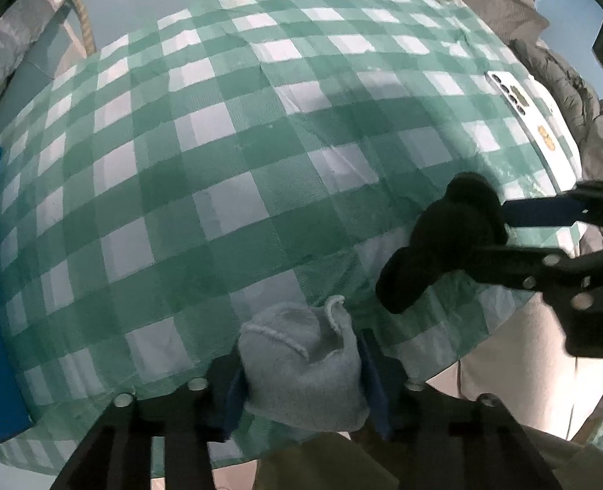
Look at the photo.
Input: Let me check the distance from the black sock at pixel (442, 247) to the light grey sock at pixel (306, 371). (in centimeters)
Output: Approx. 8.3 centimeters
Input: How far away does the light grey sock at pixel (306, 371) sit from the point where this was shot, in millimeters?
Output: Approx. 77 millimeters
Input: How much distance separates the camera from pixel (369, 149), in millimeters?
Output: Approx. 151 millimeters
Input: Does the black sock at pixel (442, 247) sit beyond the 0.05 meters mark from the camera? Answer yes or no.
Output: Yes
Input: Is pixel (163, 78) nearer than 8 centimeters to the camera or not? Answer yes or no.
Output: No
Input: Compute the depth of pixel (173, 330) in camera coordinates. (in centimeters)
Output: Approx. 12.0 centimeters
